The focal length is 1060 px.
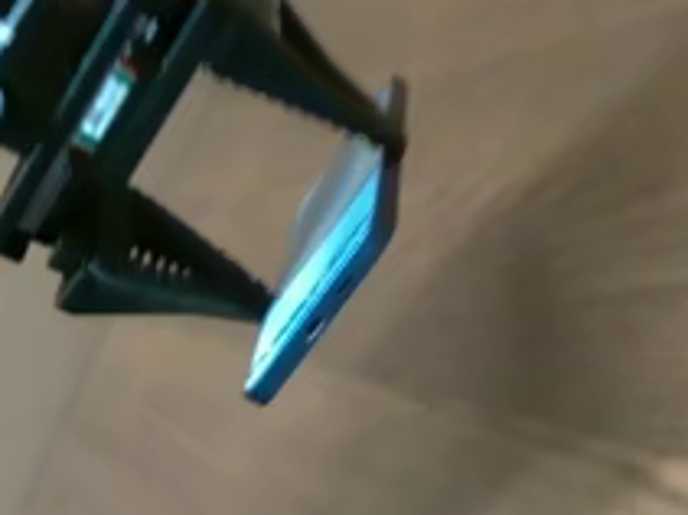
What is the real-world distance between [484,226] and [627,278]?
121 millimetres

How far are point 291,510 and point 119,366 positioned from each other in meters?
0.372

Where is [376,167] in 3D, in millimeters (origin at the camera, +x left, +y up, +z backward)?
(-11, 28, -334)

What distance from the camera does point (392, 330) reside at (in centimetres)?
58.2

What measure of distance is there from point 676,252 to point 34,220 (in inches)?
9.91

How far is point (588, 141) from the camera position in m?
0.507

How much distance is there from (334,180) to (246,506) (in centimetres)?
31.8

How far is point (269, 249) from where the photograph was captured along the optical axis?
0.772 m

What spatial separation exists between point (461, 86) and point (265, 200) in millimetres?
231

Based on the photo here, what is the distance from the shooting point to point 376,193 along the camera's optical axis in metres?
0.325

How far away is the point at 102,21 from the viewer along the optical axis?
0.306 m

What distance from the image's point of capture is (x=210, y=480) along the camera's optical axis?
2.239 ft

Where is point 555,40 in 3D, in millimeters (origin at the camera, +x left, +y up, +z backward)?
(-117, 119, -573)

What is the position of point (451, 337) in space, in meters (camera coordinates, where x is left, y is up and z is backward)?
(-0.055, -0.040, -0.533)

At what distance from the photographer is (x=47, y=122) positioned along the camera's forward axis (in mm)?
305

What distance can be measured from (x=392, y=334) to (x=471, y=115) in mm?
136

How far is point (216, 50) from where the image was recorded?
0.298 meters

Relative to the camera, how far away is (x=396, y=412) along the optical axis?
0.543 meters
